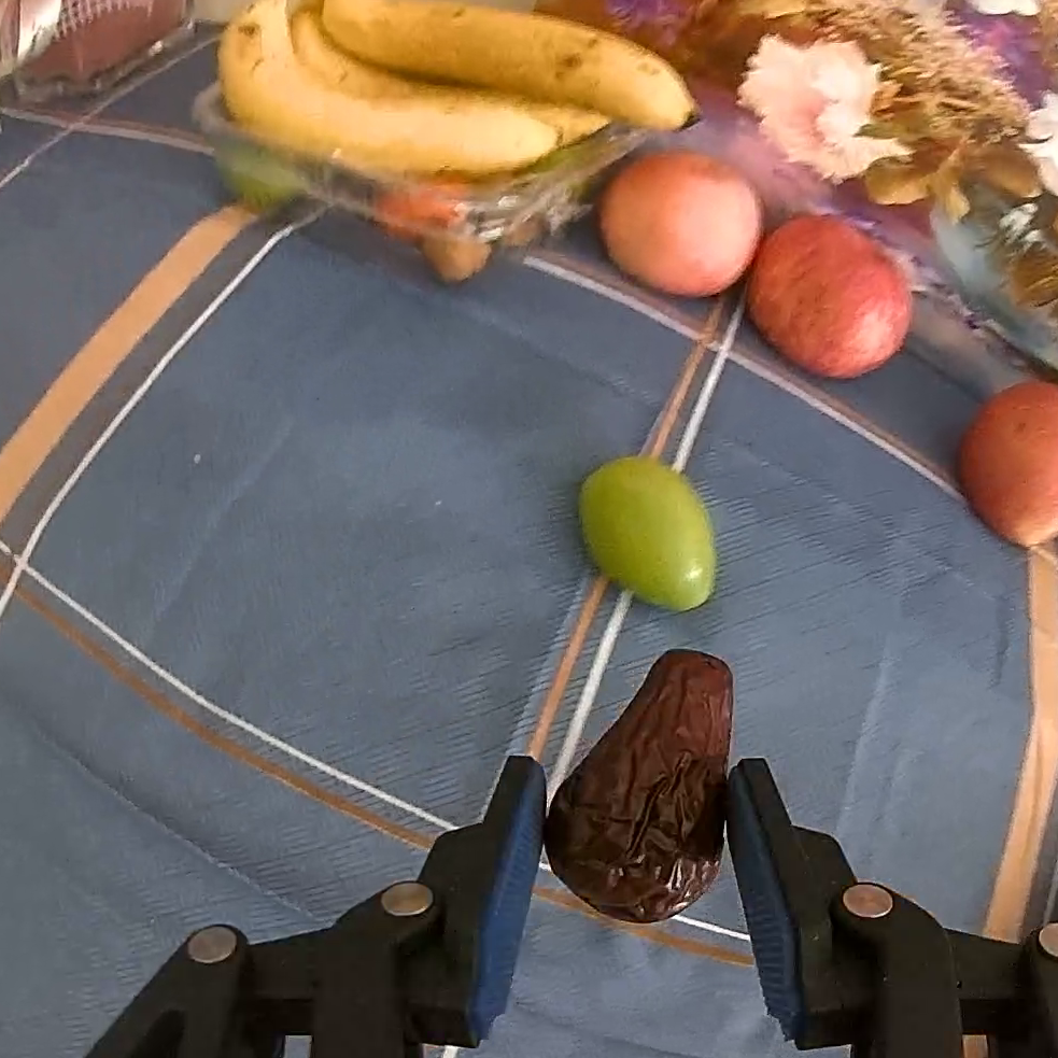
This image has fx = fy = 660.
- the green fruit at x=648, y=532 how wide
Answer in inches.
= 1.7
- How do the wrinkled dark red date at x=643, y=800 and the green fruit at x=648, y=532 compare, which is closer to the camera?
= wrinkled dark red date
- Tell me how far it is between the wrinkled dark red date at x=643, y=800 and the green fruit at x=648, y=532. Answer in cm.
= 10.6
